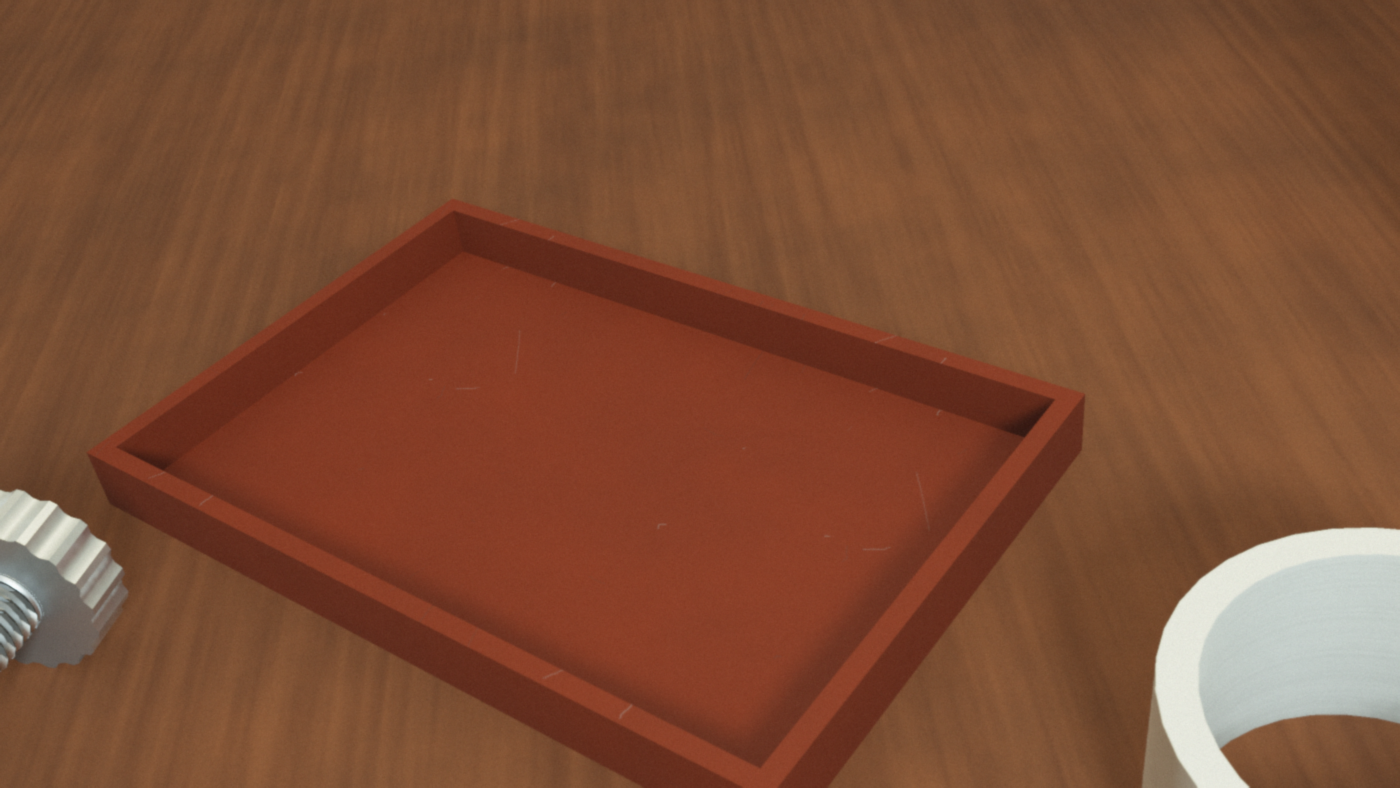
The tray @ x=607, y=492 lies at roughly 412 mm from the camera.
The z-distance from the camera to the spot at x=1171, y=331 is 447 mm.
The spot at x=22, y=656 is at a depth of 386 mm.
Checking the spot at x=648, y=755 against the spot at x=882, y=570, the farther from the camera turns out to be the spot at x=882, y=570.
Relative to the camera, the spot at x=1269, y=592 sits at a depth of 306 mm.
